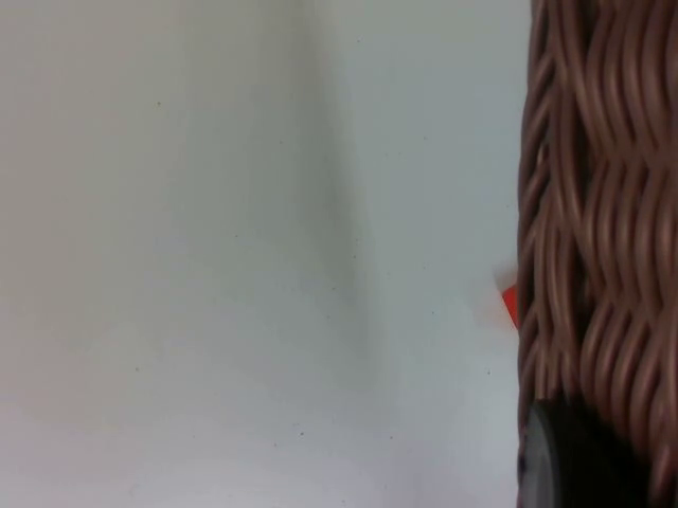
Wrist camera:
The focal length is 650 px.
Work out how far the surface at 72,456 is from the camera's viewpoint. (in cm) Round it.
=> about 30 cm
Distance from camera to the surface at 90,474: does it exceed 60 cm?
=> no
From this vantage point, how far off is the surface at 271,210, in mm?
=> about 355 mm
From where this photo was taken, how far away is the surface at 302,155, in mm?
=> about 368 mm
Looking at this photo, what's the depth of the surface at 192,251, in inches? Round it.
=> about 13 in
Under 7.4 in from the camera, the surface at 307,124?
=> no
